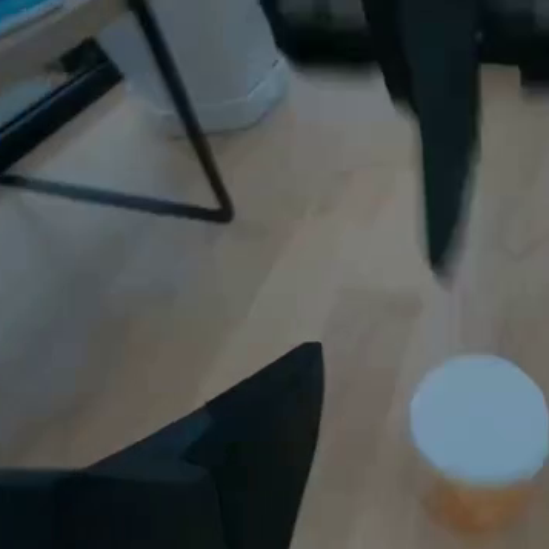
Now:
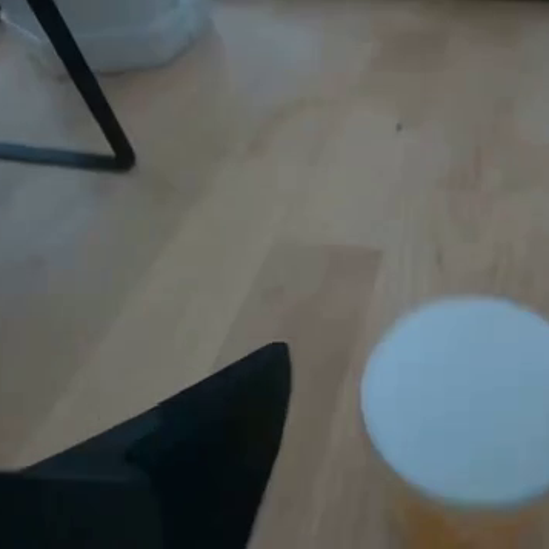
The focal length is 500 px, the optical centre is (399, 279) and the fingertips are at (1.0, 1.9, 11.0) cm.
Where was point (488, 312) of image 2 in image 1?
[493, 371]
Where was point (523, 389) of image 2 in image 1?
[507, 422]
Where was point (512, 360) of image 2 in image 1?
[502, 403]
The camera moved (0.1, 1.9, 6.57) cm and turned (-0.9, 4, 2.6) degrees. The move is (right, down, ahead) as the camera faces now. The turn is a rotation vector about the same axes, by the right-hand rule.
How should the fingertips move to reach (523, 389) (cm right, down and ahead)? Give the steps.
In image 1: (507, 422)
Lens distortion: small
Without the rotation = (507, 422) rotated by (0.9, -4, -2.6) degrees = (477, 408)
Parallax in x = 477 − 523 = -46 px
Pixels from centre = 477 − 399 = 78 px
Depth = (focal length × move right − pixels from centre × move ahead) ÷ parallax = (500 × 0.1 − 78 × 6.57) ÷ (-46) = (50 − 512.46) ÷ (-46) = -462.46 ÷ (-46) = 10.1 cm
Right of the camera = (x − centre x) × depth ÷ focal length = (523 − 399) × 10.1 ÷ 500 = 2.5 cm
Down from the camera = (y − centre y) × depth ÷ focal length = (389 − 279) × 10.1 ÷ 500 = 2.2 cm
From the fingertips = (right, down, depth) − fingertips = (2.5, 2.2, 10.1) − (1.0, 1.9, 11.0) = (1.5, 0.3, -0.9) cm
If I closed now, would that point be between the fingertips? yes
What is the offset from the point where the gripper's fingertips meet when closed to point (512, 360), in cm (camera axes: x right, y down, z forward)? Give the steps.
In image 1: (502, 403)
Lens distortion: small
Without the rotation = (502, 403) rotated by (0.9, -4, -2.6) degrees = (471, 389)
Parallax in x = 471 − 512 = -41 px
Pixels from centre = 471 − 399 = 72 px
Depth = (focal length × move right − pixels from centre × move ahead) ÷ parallax = (500 × 0.1 − 72 × 6.57) ÷ (-41) = (50 − 473.04) ÷ (-41) = -423.04 ÷ (-41) = 10.3 cm
Right of the camera = (x − centre x) × depth ÷ focal length = (512 − 399) × 10.3 ÷ 500 = 2.3 cm
Down from the camera = (y − centre y) × depth ÷ focal length = (360 − 279) × 10.3 ÷ 500 = 1.7 cm
From the fingertips = (right, down, depth) − fingertips = (2.3, 1.7, 10.3) − (1.0, 1.9, 11.0) = (1.3, -0.2, -0.7) cm
If I closed now, would that point be between the fingertips? yes
